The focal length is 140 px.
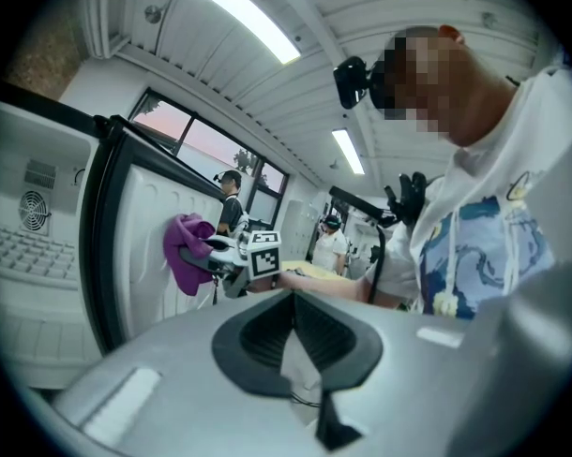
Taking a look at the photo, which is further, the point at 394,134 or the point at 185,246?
the point at 394,134

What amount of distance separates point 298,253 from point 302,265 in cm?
178.2

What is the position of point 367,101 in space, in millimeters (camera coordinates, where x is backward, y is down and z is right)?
(-1038, -1327, 852)

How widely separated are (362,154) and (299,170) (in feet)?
4.76

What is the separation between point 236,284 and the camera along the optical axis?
9.98 inches

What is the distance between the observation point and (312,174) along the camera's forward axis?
11.254 ft

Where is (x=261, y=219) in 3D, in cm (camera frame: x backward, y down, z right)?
(-313.7, -19.9, -55.7)

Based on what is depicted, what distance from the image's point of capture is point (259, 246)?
0.772 feet

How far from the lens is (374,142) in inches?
63.01

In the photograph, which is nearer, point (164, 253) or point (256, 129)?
point (164, 253)

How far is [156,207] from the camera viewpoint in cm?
17.0

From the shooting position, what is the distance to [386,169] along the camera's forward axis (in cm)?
211.7

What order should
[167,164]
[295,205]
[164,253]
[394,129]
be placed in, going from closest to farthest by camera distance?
[167,164] < [164,253] < [394,129] < [295,205]

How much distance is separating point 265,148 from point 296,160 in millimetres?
809

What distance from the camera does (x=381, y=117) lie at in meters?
1.17

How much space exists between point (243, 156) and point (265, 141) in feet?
1.71

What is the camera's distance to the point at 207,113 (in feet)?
5.28

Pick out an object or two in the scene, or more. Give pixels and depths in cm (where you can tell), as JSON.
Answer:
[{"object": "liner", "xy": [146, 239]}, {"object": "cloth", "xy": [179, 232], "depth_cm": 20.2}]
